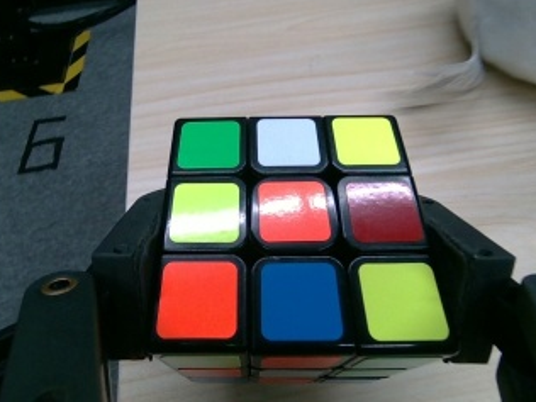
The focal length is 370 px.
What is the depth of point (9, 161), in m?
1.055
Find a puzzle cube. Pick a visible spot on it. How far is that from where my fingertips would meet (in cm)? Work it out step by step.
Where the fingertips would meet: at (284, 223), depth ≈ 11.4 cm
Puzzle cube: at (292, 231), depth ≈ 7.5 cm
Forward = object depth - fingertip depth = 7.5 - 11.4 = -3.9 cm
Right of the fingertips ≈ -0.1 cm
Down from the fingertips ≈ -0.1 cm
Distance = √(forward² + right² + down²) = √((-3.9)² + (-0.1)² + (-0.1)²) = 3.9 cm
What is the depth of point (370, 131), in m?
0.090
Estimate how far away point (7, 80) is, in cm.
123.9
